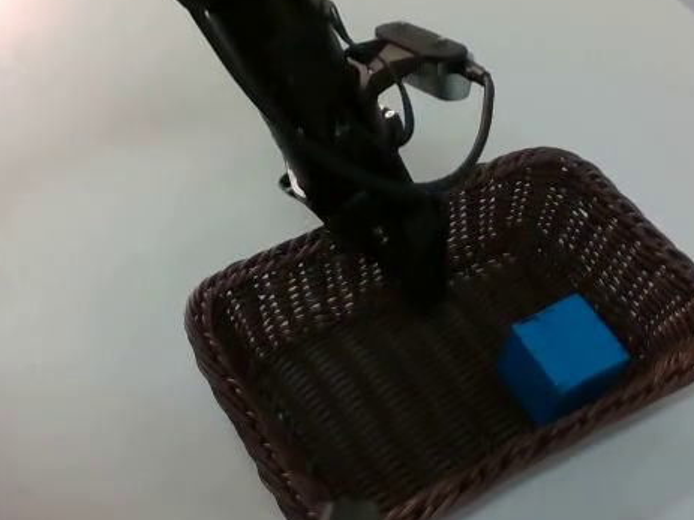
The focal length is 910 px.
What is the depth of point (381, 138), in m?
0.486
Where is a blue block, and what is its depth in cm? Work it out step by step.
Position in the image: (562, 357)
Opposite edges: (507, 387), (612, 331)
Size in the image = √((612 - 507)² + (387 - 331)²) = 119 px
Actual size ≈ 7.2 cm
Distance from the camera = focal length × actual size / size in the image = 910 × 7.2 / 119 = 55.1 cm
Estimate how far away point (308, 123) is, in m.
0.460
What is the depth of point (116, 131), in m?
0.703
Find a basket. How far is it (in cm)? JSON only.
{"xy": [236, 381], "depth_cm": 49.6}
